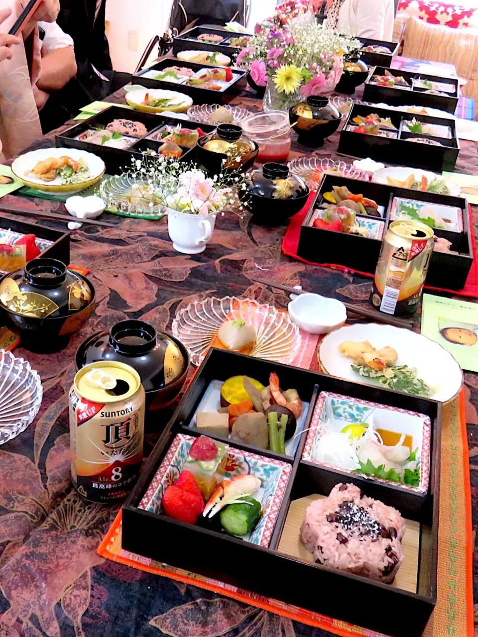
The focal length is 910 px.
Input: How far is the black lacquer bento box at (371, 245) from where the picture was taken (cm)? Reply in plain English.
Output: Approximately 120.1 cm.
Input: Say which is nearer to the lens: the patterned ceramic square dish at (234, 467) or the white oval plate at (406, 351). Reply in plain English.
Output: Closer: the patterned ceramic square dish
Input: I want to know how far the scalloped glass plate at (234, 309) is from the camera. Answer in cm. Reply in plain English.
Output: That's 109.4 cm.
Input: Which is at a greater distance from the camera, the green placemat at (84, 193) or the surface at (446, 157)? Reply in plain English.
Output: The surface at (446, 157) is the more distant one.
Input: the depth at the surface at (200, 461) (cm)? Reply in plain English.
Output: 83.2 cm, roughly.
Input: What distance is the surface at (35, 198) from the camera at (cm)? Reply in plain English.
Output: Around 129.5 cm.
